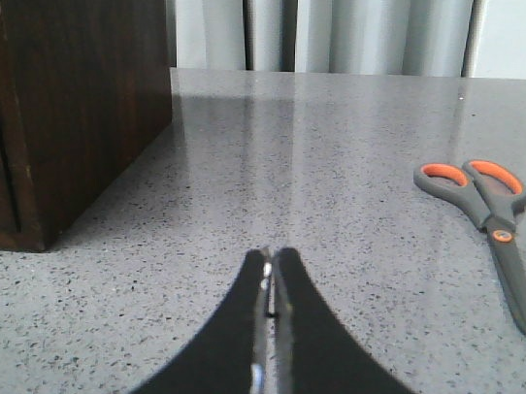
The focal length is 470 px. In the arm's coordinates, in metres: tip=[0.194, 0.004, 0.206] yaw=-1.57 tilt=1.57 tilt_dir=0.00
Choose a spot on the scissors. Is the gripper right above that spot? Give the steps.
Scissors: at (494, 222)
Spot straight below the gripper: below the image
Error right in the image ≈ 0.141 m
Error up in the image ≈ 0.176 m
Image right, in the arm's axes = (cos(yaw), sin(yaw)) = (cos(-1.57), sin(-1.57)) = (0.001, -1.000)
Image up, in the arm's axes = (-sin(yaw), cos(yaw)) = (1.000, 0.001)
Move = error right * image right + error up * image up = 0.141 * (0.001, -1.000) + 0.176 * (1.000, 0.001) = (0.176, -0.141) m
New position = tip + move = (0.194, 0.004) + (0.176, -0.141) = (0.370, -0.137) m
Length of the move = sqrt(0.176^2 + (-0.141)^2) = 0.226 m
Lined up (within 0.02 m)? 0.226 >= 0.02, so no
